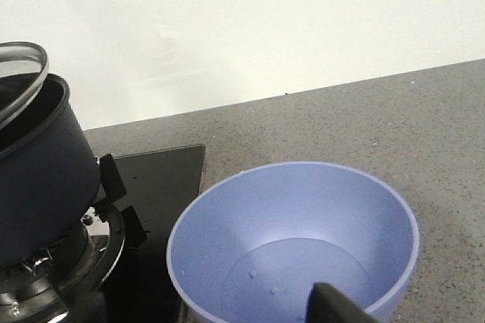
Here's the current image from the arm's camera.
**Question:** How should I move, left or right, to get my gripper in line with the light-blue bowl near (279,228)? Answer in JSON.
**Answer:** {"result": "right"}

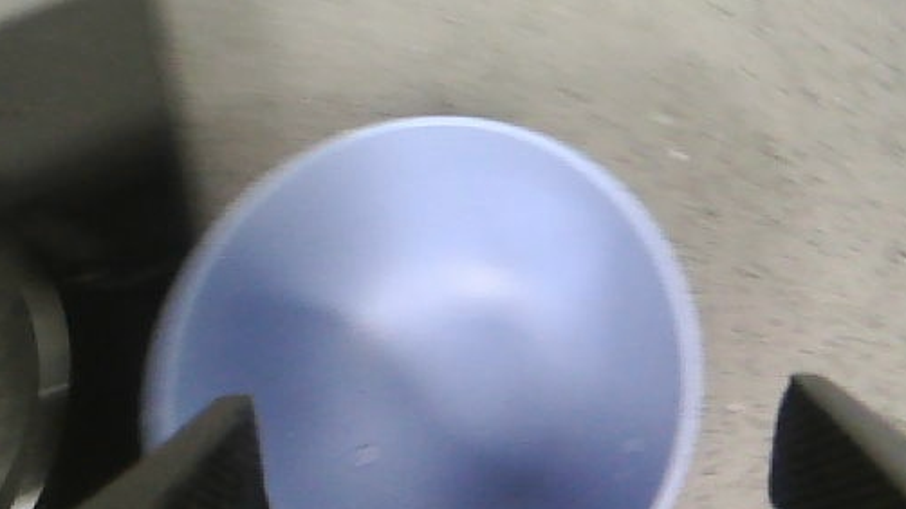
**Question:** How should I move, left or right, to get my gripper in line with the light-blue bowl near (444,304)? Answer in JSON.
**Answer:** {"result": "left"}

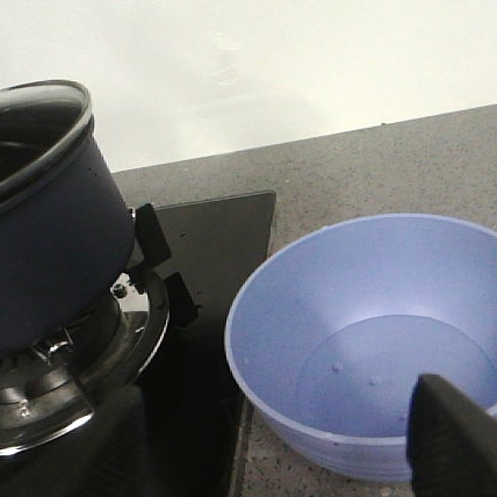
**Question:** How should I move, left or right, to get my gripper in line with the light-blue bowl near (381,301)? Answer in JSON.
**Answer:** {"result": "right"}

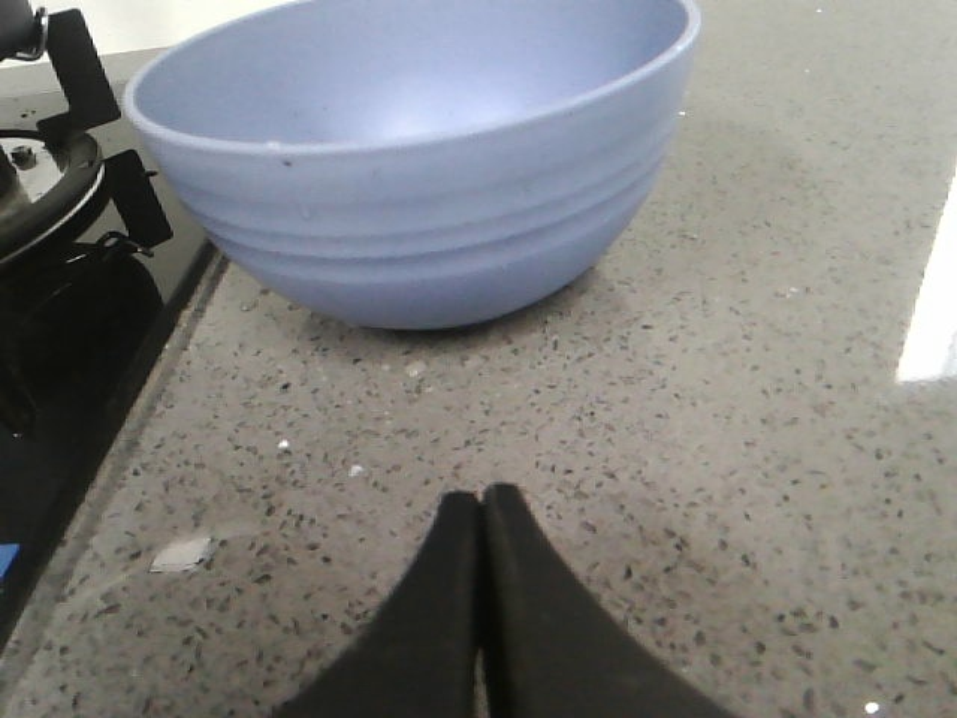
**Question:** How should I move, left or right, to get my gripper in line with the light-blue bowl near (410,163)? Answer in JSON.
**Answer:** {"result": "left"}

